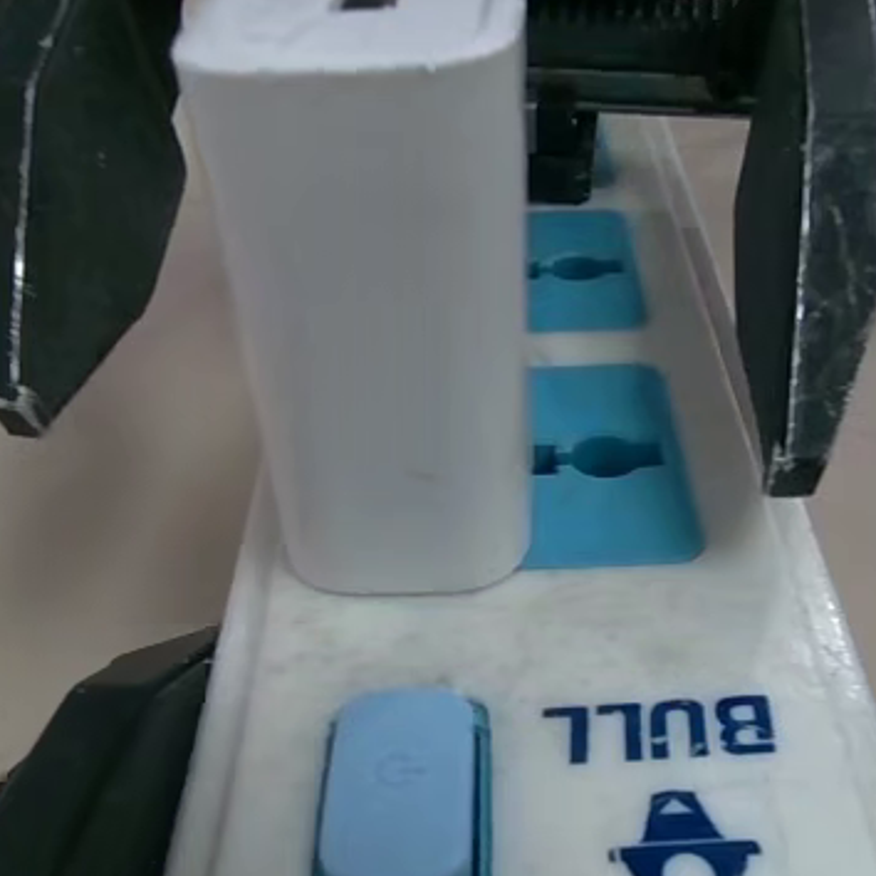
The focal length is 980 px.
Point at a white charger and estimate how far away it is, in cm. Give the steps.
Pixel: (362, 288)
Endpoints: (232, 293), (524, 291)
Size in pixels = sqrt((524 - 232)^2 + (293 - 291)^2) = 292 px
True size ≈ 2.1 cm
Depth = focal length * true size / size in pixels = 980 * 2.1 / 292 = 7.0 cm
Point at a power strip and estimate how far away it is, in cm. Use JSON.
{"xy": [681, 736], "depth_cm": 7.7}
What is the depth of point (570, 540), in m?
0.092
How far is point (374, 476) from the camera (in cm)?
7.9
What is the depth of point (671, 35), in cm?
11.6
